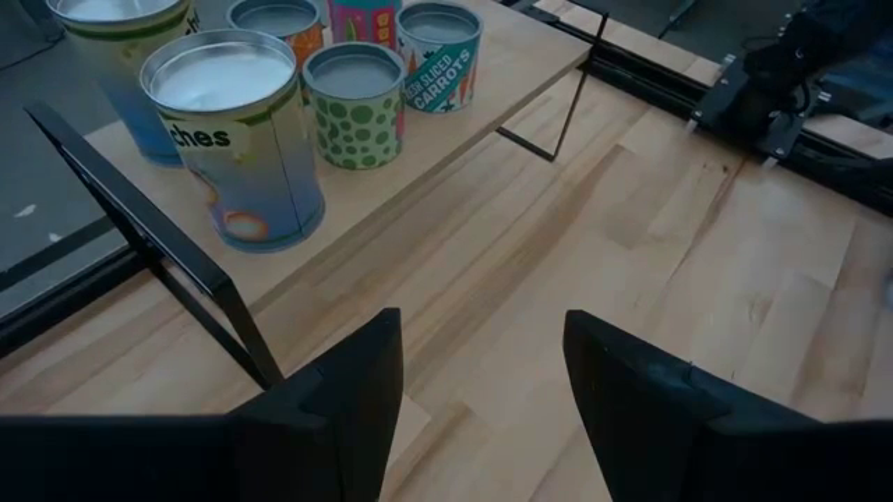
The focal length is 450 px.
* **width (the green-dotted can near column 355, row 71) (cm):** 5.3
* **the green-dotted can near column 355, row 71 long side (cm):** 8.1
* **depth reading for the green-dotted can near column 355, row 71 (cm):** 28.5
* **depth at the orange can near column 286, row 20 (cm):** 32.0
